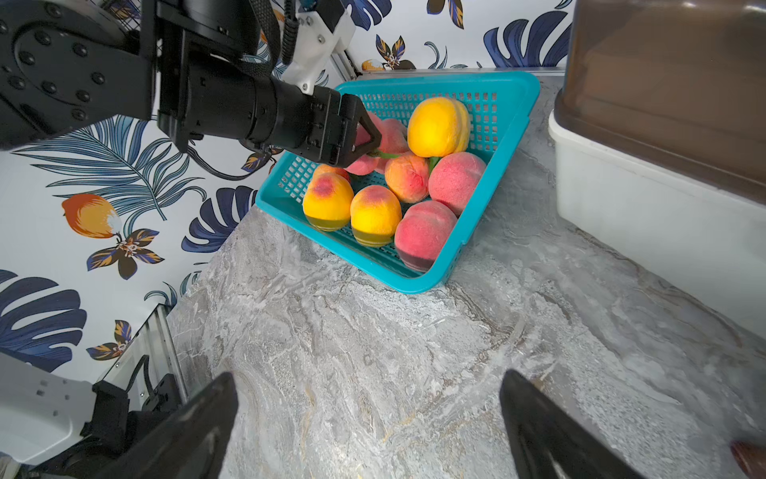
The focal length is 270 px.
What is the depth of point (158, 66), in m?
0.21
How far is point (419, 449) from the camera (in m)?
0.27
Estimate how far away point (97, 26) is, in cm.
17.2
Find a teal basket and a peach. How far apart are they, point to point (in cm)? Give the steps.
Teal basket: pixel (498, 97), depth ≈ 31.9 cm
Peach: pixel (424, 230), depth ≈ 29.5 cm
Difference in the image plane ≈ 17.6 cm
Depth difference = 31.9 − 29.5 = 2.4 cm
Straight-line distance = √(difference in the image plane² + depth difference²) = √(17.6² + 2.4²) = 17.8 cm
